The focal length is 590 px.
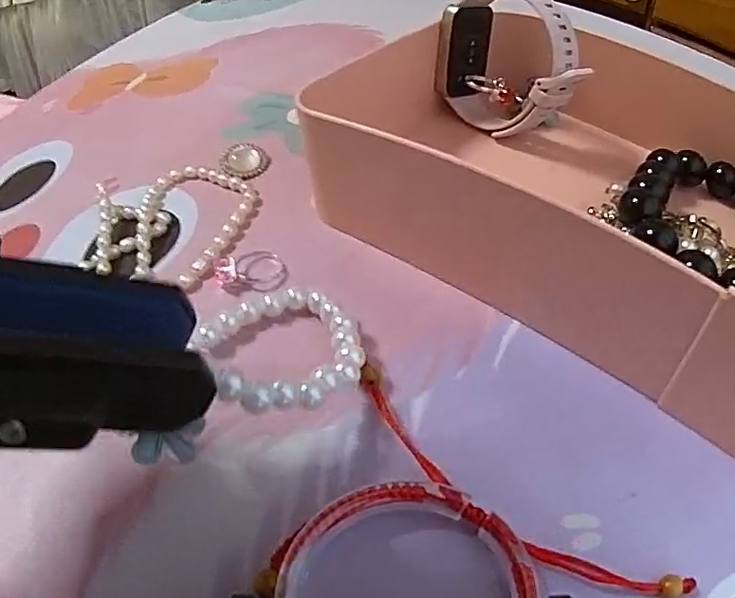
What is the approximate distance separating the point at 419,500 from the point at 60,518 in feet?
0.327

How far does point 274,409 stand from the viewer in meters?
0.154

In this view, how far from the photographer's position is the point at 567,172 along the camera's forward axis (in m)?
0.217

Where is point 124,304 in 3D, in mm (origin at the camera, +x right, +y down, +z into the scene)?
(-46, -1, 106)

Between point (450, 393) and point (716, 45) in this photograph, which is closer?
point (450, 393)

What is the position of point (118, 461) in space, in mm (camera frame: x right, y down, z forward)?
(-70, 42, 147)

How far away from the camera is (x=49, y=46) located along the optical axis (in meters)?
1.435

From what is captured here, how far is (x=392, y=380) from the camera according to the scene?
158 millimetres

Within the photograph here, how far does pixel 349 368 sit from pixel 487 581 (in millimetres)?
68

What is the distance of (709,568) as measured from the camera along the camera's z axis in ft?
0.373

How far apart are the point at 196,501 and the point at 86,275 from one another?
6.7 centimetres

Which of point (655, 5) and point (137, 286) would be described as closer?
point (137, 286)

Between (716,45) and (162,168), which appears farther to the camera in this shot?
(716,45)

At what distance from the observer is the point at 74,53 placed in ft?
4.634

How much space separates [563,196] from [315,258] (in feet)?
0.305

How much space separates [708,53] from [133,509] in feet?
2.697

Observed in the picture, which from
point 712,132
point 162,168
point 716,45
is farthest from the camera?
point 716,45

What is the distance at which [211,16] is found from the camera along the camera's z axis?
0.392m

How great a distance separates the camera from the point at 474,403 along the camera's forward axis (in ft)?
0.495

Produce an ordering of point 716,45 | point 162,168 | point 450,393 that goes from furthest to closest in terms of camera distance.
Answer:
point 716,45, point 162,168, point 450,393

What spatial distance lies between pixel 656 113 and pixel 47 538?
26.7 centimetres

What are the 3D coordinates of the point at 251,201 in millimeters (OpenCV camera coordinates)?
(-43, -38, 215)

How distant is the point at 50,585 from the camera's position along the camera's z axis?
124 mm
